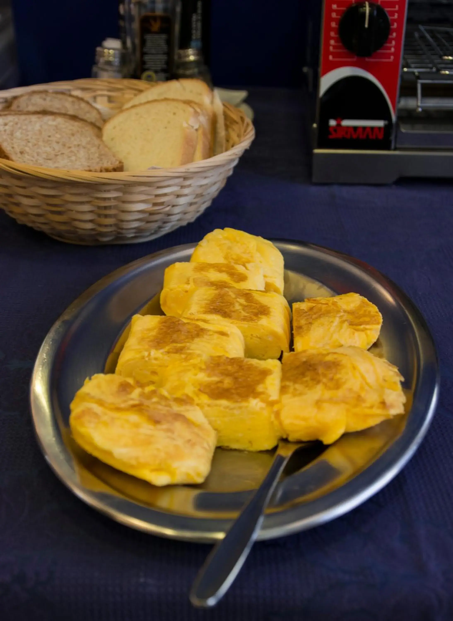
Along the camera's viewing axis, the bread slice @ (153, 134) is 41.0 in out.
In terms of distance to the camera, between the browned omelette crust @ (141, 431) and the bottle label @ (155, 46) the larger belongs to the bottle label.
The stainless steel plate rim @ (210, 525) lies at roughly 25.1 in from the camera.
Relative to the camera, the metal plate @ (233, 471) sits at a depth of 27.2 in.
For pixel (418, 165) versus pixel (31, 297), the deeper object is pixel (418, 165).
